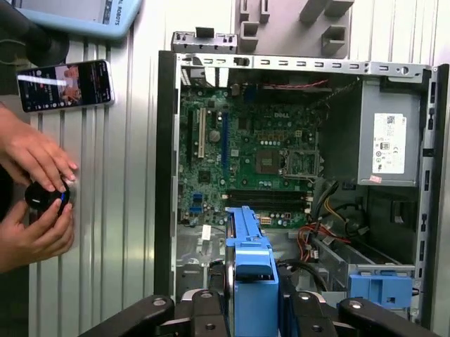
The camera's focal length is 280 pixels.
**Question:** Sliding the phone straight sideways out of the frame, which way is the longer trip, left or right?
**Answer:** right

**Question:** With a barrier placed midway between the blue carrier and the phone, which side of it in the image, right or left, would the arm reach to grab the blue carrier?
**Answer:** right

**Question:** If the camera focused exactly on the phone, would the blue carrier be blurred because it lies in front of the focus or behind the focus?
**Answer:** in front of the focus

